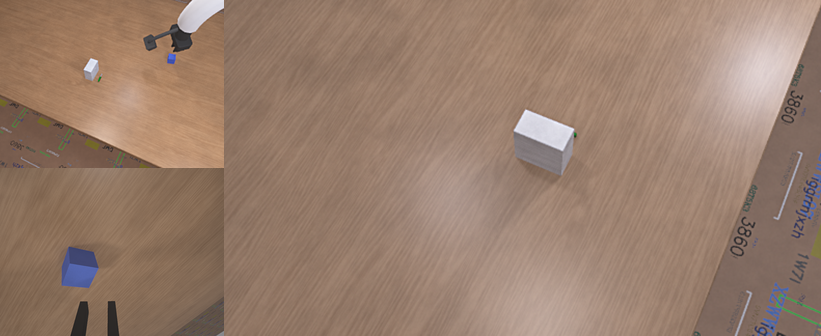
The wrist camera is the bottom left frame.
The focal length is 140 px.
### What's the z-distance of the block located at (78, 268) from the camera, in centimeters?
14.3

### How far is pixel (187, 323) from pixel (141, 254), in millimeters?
2643

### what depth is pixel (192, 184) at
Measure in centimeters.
15.9

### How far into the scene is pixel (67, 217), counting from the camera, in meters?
0.141

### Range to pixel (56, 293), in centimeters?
19.7

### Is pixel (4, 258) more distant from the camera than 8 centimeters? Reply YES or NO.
YES

